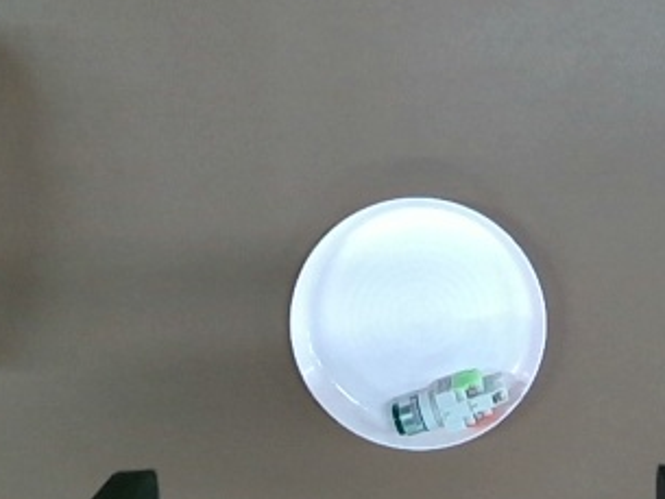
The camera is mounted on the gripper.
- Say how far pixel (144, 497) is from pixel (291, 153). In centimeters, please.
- about 48.5 cm
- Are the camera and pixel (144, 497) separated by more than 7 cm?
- yep
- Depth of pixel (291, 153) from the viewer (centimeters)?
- about 62.5 cm
